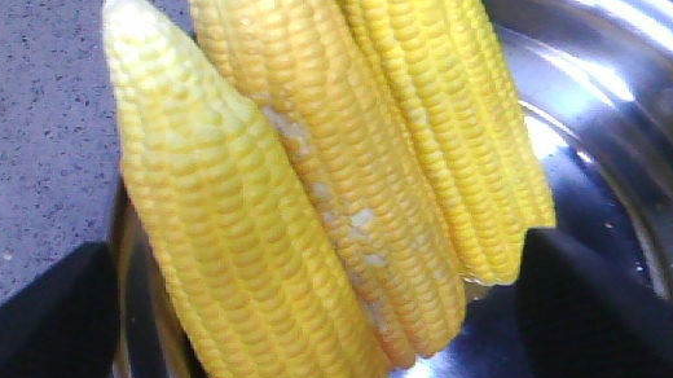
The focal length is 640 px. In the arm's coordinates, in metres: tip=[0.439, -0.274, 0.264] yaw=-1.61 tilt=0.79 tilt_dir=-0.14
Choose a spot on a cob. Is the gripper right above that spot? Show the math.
Cob: at (281, 334)
Spot straight below the gripper: (293, 308)
Gap right in the picture ≈ -0.003 m
Gap up in the picture ≈ -0.006 m
Picture right, in the arm's axes = (cos(yaw), sin(yaw)) = (cos(-1.61), sin(-1.61)) = (-0.039, -0.999)
Picture up, in the arm's axes = (-sin(yaw), cos(yaw)) = (0.999, -0.039)
Move = gap right × picture right + gap up × picture up = -0.003 × (-0.039, -0.999) + (-0.006) × (0.999, -0.039) = (-0.006, 0.003) m
New position = tip + move = (0.439, -0.274) + (-0.006, 0.003) = (0.433, -0.271) m
Length of the move = √((-0.006)² + 0.003²) = 0.007 m
Lined up (within 0.02 m)? 0.007 < 0.02, so yes
